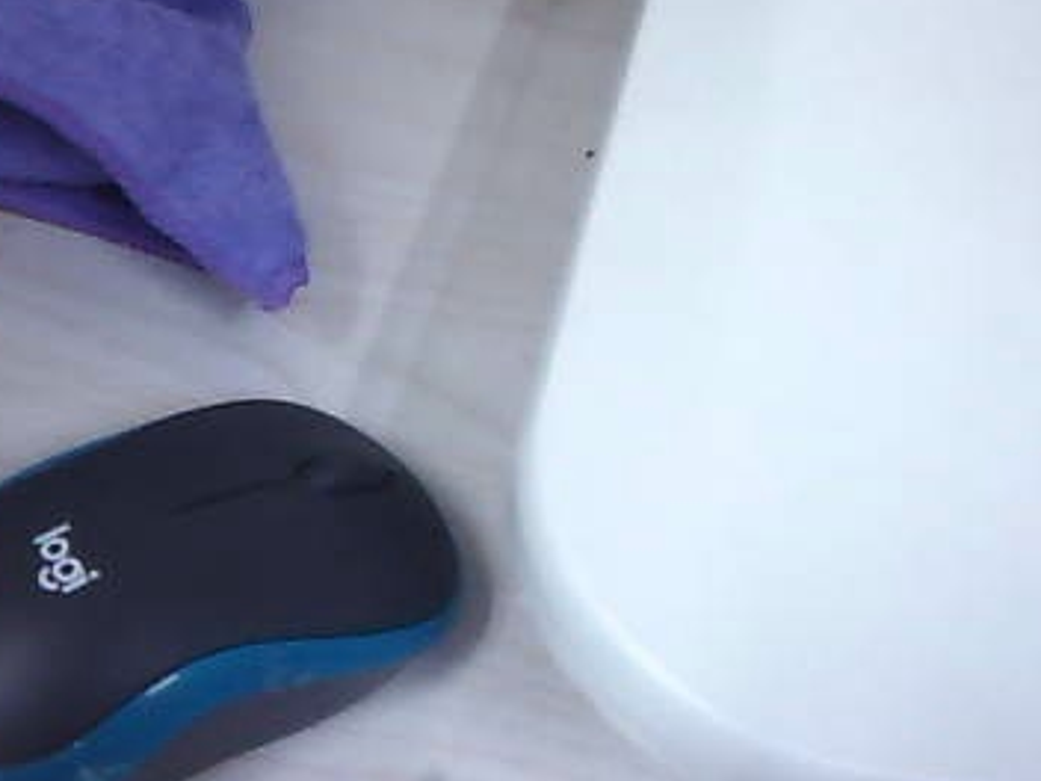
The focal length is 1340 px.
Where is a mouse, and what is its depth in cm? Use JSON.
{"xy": [155, 619], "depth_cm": 19.8}
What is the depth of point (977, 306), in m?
0.236
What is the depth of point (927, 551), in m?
0.197
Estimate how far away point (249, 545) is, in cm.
21.1
